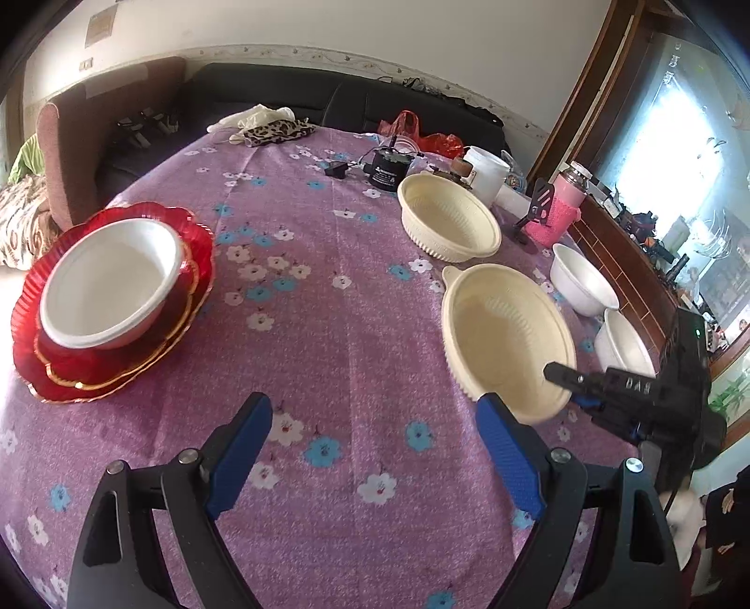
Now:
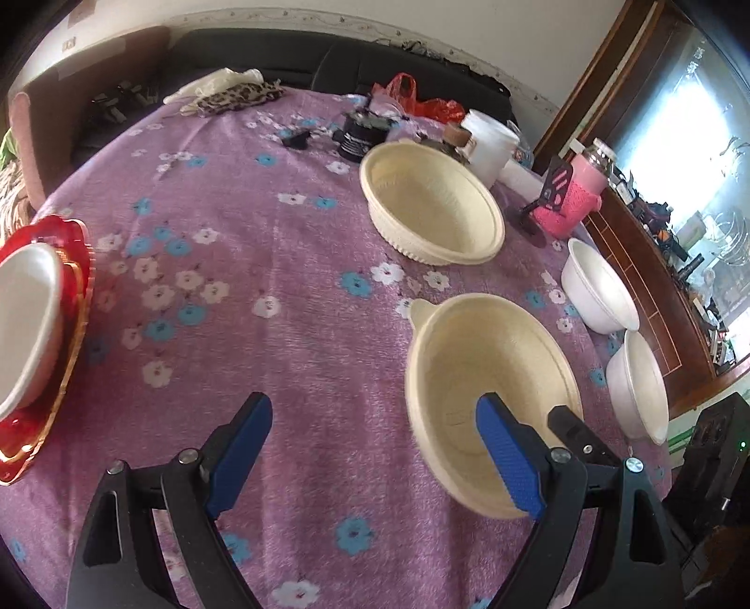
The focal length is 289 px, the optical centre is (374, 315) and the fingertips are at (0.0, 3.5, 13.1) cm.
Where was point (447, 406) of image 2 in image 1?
[473, 347]
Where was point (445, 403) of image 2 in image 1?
[470, 347]
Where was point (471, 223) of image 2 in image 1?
[476, 233]
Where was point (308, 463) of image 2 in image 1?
[384, 379]
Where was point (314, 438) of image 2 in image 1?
[385, 363]
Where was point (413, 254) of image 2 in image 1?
[437, 252]
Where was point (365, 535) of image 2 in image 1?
[427, 436]
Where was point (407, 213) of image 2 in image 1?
[430, 222]
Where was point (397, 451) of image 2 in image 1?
[442, 376]
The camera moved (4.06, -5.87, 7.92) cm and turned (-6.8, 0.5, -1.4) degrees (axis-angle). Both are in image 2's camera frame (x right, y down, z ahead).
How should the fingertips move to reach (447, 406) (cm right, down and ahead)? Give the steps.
Match in image 1: (473, 347)
Lens distortion: small
With the camera's turn undone = (473, 347) rotated by (6.8, -0.5, 1.4) degrees = (469, 315)
Shift in y = 315 − 406 = -91 px
Pixels from centre = 315 − 315 = 0 px
Depth = (focal length × move down − pixels from centre × move ahead) ÷ shift = (289 × (-5.87) − 0 × 7.92) ÷ (-91) = (-1696.43 − 0) ÷ (-91) = -1696.43 ÷ (-91) = 18.6 cm
Right of the camera ≈ 5.0 cm
Down from the camera ≈ 6.3 cm
From the fingertips = (right, down, depth) − fingertips = (5.0, 6.3, 18.6) − (0.0, 3.5, 13.1) = (5.0, 2.8, 5.5) cm
Would closing now pinch that exact spot? no
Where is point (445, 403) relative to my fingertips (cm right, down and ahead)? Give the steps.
Match in image 1: (470, 347)
Lens distortion: small
With the camera's turn undone = (470, 347) rotated by (6.8, -0.5, 1.4) degrees = (466, 315)
Shift in y = 315 − 403 = -88 px
Pixels from centre = 315 − 315 = 0 px
Depth = (focal length × move down − pixels from centre × move ahead) ÷ shift = (289 × (-5.87) − 0 × 7.92) ÷ (-88) = (-1696.43 − 0) ÷ (-88) = -1696.43 ÷ (-88) = 19.3 cm
Right of the camera ≈ 5.0 cm
Down from the camera ≈ 6.2 cm
From the fingertips = (right, down, depth) − fingertips = (5.0, 6.2, 19.3) − (0.0, 3.5, 13.1) = (5.0, 2.7, 6.2) cm
Would closing now pinch that exact spot? no
